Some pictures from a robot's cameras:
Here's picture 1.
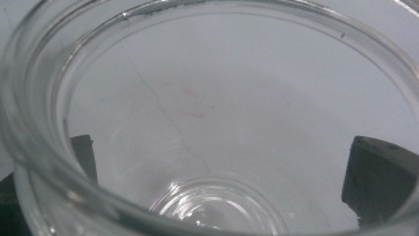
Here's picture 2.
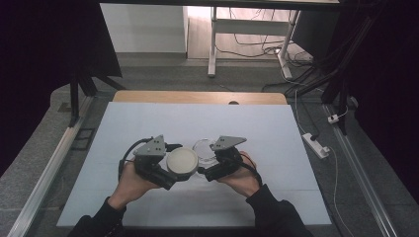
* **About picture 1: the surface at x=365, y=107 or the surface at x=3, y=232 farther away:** the surface at x=365, y=107
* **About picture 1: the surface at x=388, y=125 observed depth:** 27.4 centimetres
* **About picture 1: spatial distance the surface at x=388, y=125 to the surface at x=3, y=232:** 29.8 centimetres
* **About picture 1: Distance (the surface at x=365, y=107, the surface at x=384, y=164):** 22.8 centimetres
